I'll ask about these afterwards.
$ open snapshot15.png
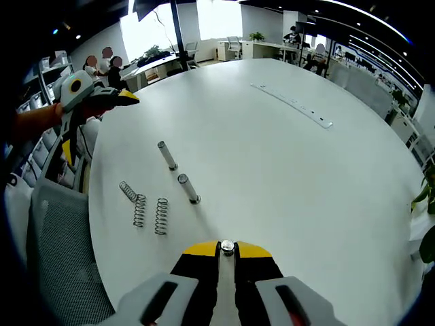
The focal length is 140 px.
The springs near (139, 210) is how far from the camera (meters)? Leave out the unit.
0.200

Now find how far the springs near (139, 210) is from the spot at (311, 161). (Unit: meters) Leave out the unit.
0.313

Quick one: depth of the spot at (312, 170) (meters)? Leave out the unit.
0.222

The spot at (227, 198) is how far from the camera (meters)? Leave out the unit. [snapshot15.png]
0.205

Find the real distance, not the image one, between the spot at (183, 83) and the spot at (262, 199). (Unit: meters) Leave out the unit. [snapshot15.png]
0.551

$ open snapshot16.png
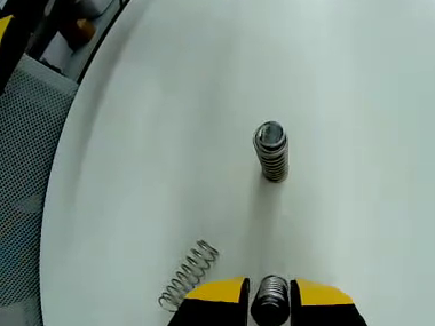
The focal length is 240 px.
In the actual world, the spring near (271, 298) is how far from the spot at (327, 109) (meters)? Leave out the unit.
0.133

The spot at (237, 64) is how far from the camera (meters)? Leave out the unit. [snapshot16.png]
0.191

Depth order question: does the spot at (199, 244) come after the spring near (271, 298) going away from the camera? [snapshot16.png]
Yes.

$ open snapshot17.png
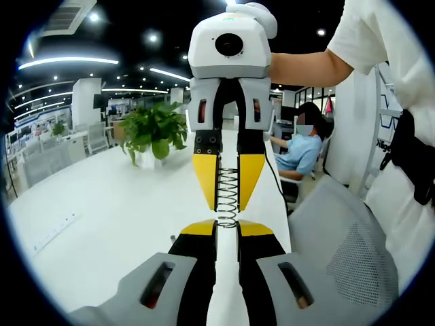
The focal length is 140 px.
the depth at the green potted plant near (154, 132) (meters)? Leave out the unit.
0.527

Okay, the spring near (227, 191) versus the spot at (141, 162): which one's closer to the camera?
spring near (227, 191)

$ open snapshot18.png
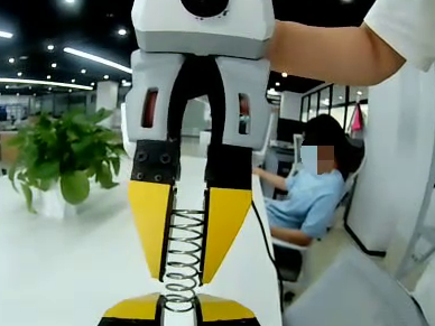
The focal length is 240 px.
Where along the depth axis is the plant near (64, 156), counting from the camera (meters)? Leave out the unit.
0.478

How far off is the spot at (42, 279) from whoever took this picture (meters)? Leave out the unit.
0.295

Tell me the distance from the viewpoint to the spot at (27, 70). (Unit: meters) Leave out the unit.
4.292

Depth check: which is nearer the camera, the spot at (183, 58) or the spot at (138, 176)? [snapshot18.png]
spot at (138, 176)

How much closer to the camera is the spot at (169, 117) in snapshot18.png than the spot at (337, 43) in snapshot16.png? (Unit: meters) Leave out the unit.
0.050

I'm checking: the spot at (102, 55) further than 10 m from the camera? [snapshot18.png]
No.

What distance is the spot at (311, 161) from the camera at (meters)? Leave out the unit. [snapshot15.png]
0.234

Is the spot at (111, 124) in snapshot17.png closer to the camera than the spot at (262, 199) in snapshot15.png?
No.

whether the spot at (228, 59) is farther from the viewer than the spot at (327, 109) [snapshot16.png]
Yes.

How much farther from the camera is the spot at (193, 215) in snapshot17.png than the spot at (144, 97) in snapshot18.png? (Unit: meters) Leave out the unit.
0.236

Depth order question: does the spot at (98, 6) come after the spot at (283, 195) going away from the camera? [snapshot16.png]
Yes.

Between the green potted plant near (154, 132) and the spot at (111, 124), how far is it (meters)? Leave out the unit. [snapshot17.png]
4.662

